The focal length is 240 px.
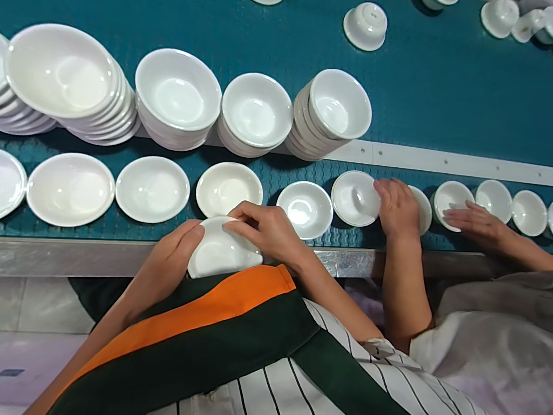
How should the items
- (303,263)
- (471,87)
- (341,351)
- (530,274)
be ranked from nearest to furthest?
1. (341,351)
2. (303,263)
3. (530,274)
4. (471,87)

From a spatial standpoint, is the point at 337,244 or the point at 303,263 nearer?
the point at 303,263

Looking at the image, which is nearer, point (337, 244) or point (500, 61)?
point (337, 244)

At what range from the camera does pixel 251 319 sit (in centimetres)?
21.8

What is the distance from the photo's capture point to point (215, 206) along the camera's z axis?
0.446m

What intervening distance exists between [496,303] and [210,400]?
1.509ft

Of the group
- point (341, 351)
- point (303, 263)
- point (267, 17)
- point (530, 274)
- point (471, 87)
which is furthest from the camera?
point (471, 87)

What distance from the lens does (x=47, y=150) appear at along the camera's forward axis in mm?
407

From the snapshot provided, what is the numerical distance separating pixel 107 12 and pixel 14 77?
28.6 cm

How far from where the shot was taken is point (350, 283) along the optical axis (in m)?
0.725

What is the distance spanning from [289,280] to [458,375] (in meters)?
0.266

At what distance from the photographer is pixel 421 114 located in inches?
23.70

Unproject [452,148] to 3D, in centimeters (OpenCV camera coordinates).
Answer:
(44.1, -14.8, 59.9)

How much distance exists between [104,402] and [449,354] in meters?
0.400

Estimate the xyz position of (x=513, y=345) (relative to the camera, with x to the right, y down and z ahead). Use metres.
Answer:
(0.293, 0.171, 0.297)

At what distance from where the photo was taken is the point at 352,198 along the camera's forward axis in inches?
20.56

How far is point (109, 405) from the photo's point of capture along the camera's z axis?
15.5 centimetres

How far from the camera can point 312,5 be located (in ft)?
1.881

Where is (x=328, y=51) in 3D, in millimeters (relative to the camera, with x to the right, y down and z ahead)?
(121, -366, 563)

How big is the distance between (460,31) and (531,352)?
0.805m

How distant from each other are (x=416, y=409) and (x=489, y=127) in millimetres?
844

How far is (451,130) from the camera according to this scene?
602 millimetres
